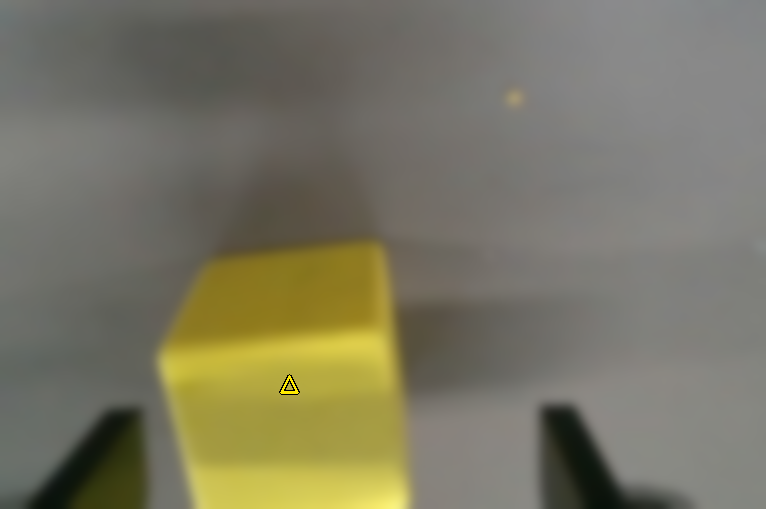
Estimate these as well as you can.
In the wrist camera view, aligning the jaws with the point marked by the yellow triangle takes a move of 1.1 cm to the left and 1.4 cm up.
